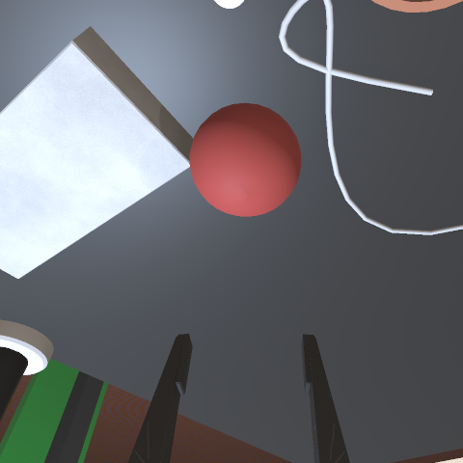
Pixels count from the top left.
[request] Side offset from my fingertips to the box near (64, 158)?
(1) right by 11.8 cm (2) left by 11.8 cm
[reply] 2
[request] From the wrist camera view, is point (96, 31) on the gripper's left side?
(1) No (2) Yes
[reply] 2
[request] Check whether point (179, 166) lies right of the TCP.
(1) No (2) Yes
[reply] 1
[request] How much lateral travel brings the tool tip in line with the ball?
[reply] left by 0.4 cm
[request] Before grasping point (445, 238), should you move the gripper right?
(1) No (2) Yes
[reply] 2
